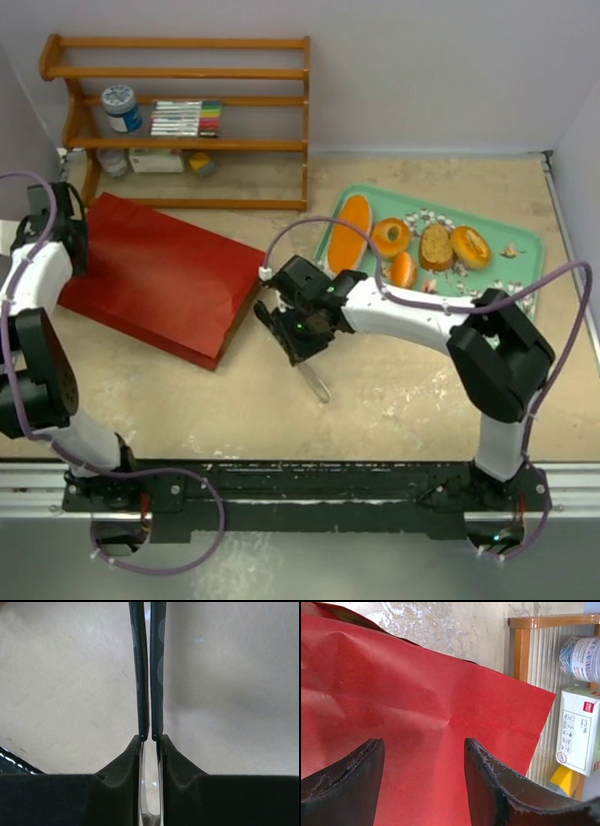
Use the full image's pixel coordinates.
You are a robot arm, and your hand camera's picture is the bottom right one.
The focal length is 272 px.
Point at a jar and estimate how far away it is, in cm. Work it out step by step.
Position in the image: (594, 659)
Opposite edges: (591, 636), (591, 682)
Apparent size = 682 − 636 = 46 px
Physical size ≈ 5.5 cm
Depth = focal length × physical size / apparent size = 272 × 5.5 / 46 = 32.5 cm
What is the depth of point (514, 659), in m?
0.309
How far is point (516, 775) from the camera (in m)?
0.092
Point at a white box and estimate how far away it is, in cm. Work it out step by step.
Position in the image: (581, 730)
Opposite edges: (575, 771), (588, 689)
Apparent size = √((588 − 575)² + (771 − 689)²) = 83 px
Physical size ≈ 11.7 cm
Depth = focal length × physical size / apparent size = 272 × 11.7 / 83 = 38.3 cm
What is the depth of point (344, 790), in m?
0.082
